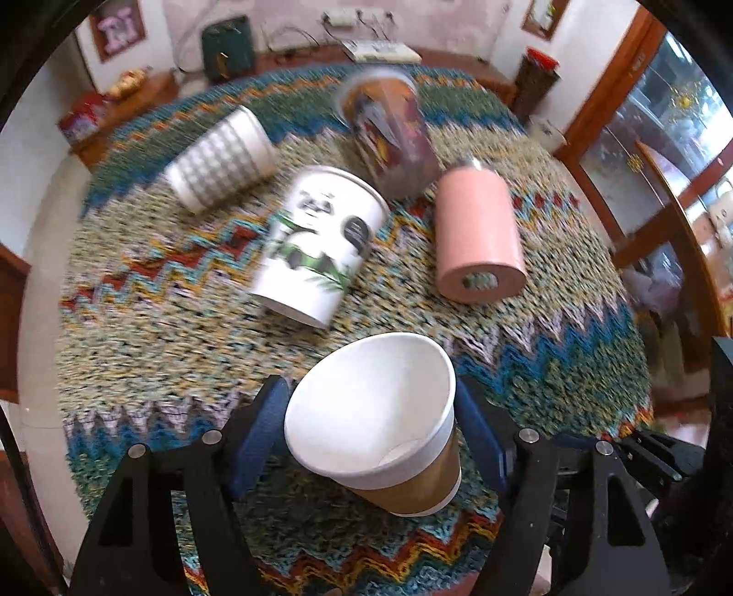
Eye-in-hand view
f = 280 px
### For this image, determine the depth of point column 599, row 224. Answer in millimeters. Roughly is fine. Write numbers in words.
One thousand two hundred fifty-one millimetres.

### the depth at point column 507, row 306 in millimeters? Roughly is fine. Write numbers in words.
Two hundred eighteen millimetres.

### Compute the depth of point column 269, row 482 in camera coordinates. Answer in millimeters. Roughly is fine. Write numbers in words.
One hundred fifty-seven millimetres.

